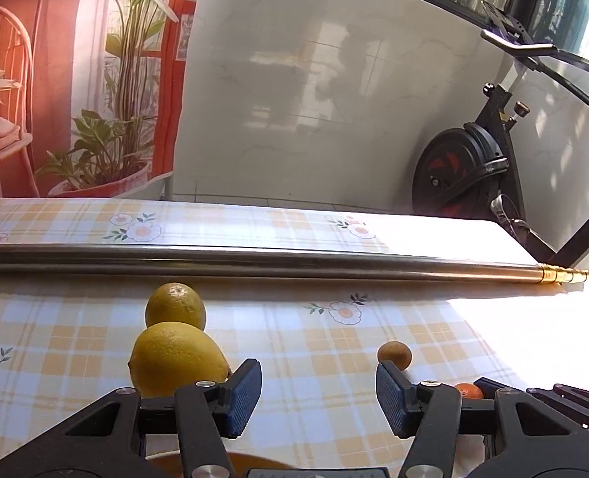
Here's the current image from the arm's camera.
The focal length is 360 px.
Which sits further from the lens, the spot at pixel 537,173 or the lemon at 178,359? The spot at pixel 537,173.
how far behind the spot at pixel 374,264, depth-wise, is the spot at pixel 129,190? 65.0 cm.
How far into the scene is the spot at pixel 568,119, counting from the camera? 100.5 cm.
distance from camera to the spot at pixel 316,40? 120.3 cm.
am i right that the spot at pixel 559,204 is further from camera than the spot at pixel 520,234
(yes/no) Yes.
